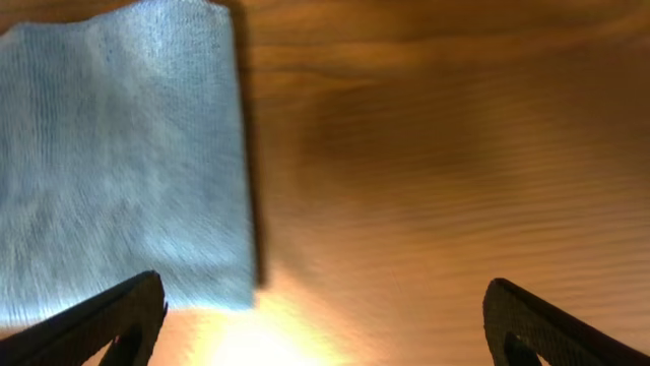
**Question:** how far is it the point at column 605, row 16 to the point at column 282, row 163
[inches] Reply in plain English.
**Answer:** The point at column 605, row 16 and the point at column 282, row 163 are 7.5 inches apart.

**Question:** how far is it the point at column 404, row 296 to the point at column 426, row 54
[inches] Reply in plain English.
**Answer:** The point at column 404, row 296 and the point at column 426, row 54 are 5.2 inches apart.

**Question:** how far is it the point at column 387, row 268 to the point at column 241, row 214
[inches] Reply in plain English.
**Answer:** The point at column 387, row 268 and the point at column 241, row 214 are 3.2 inches apart.

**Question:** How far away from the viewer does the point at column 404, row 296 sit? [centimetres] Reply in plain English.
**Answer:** In camera coordinates, the point at column 404, row 296 has a depth of 17.5 centimetres.

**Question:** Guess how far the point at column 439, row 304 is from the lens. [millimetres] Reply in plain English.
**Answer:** The distance between the lens and the point at column 439, row 304 is 174 millimetres.

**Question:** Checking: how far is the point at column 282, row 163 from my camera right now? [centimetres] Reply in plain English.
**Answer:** The point at column 282, row 163 has a depth from the camera of 18.1 centimetres.

